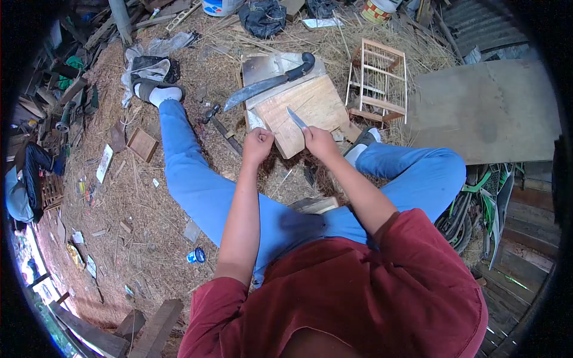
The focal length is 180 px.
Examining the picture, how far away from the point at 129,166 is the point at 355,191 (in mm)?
1000

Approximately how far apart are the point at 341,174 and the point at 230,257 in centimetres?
33.0

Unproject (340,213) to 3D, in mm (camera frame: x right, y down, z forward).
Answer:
(139, 84, 462)

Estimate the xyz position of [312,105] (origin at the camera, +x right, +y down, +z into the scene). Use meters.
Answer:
(0.083, -0.250, 0.561)

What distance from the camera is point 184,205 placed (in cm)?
45.5

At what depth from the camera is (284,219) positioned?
0.466 metres

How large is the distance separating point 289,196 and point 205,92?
60.8 cm

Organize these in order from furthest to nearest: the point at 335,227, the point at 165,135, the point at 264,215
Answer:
the point at 165,135 → the point at 264,215 → the point at 335,227

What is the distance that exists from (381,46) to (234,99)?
658mm

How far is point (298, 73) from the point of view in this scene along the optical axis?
55.0 cm

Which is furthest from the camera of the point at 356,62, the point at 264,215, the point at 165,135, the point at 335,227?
the point at 356,62

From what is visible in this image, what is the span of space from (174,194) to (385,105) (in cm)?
78.4

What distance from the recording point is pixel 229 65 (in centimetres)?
68.6

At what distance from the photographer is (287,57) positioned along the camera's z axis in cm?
53.9

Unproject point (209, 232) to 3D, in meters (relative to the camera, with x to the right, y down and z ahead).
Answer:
(-0.221, 0.146, 0.476)

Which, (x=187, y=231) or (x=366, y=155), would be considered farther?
(x=187, y=231)

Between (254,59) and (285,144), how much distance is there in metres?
0.315

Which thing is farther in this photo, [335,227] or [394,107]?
[394,107]

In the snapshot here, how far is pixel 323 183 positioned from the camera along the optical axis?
30.45 inches

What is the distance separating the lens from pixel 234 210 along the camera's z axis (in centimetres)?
42.1

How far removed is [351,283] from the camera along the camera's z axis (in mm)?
201

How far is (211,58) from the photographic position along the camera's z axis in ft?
2.181

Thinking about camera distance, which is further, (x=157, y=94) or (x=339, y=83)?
(x=339, y=83)
